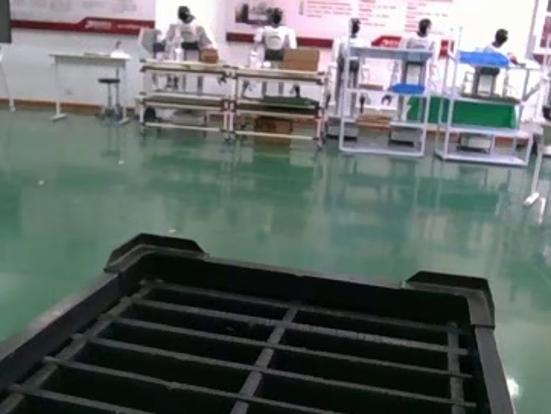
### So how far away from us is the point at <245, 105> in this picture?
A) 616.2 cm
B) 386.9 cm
A

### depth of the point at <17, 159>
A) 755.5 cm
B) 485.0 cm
B

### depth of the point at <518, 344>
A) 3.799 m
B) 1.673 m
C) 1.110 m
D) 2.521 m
D

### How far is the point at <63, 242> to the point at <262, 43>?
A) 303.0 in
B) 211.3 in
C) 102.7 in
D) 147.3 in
D

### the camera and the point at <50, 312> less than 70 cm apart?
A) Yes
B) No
A

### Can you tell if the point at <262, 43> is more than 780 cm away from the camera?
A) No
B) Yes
A

